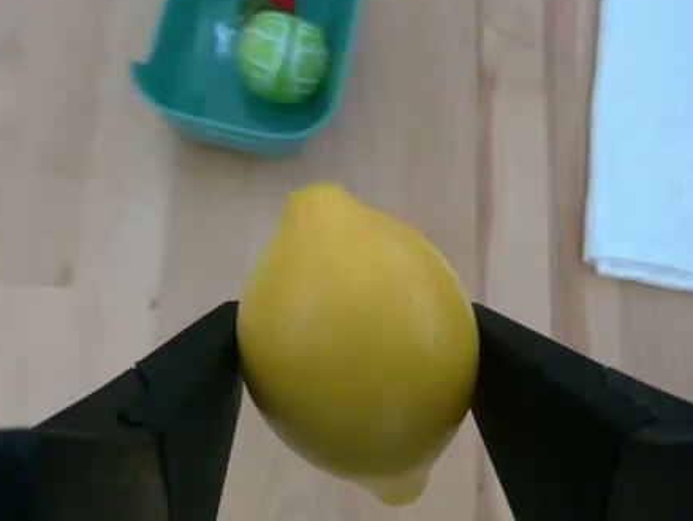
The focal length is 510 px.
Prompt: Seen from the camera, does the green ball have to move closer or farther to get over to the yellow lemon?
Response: closer

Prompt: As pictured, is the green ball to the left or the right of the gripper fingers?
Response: left

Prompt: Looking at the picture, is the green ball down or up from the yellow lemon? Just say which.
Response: up

